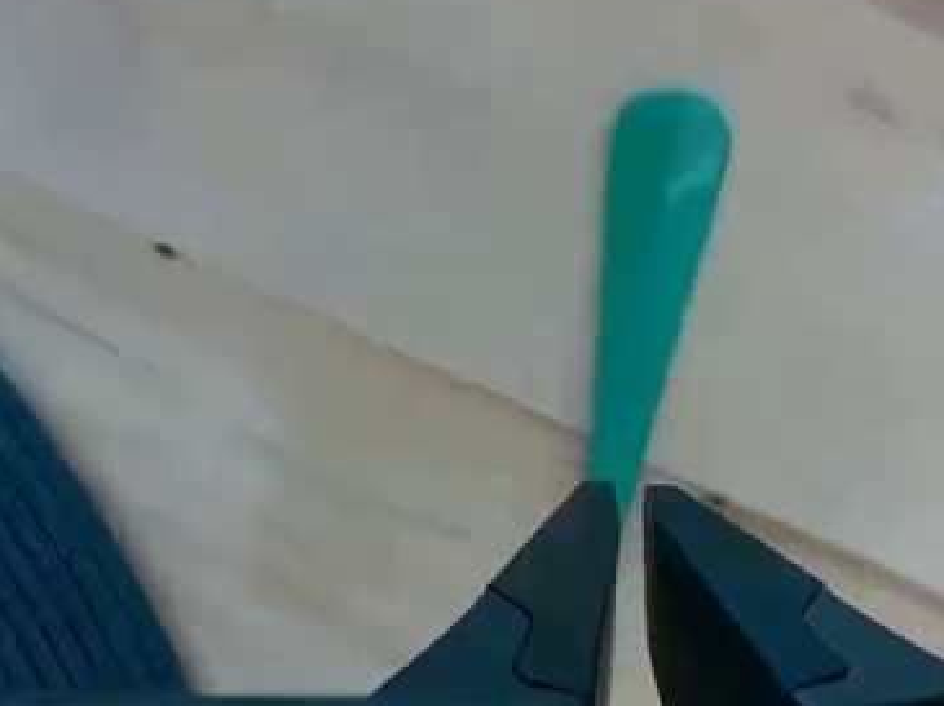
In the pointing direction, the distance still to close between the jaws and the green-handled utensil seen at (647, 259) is 50 millimetres.
